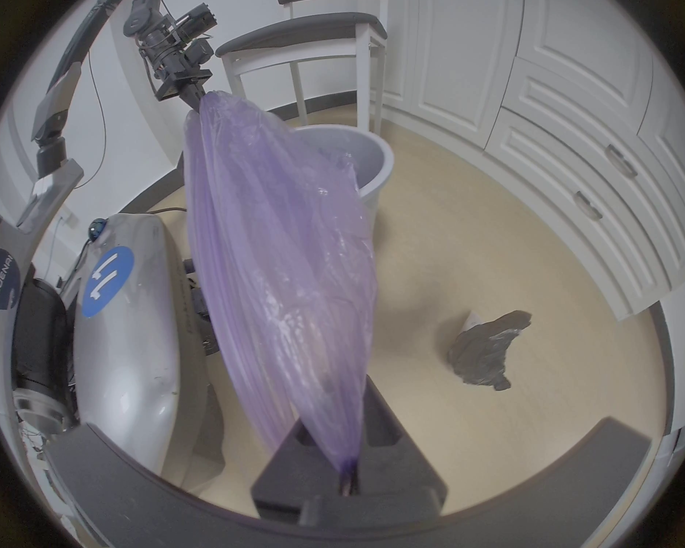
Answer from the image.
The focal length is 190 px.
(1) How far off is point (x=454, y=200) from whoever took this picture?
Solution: 49.5 cm.
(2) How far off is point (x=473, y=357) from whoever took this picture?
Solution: 17.6 cm.
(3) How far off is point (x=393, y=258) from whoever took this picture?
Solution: 40.7 cm.
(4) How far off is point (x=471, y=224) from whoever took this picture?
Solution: 44.5 cm.
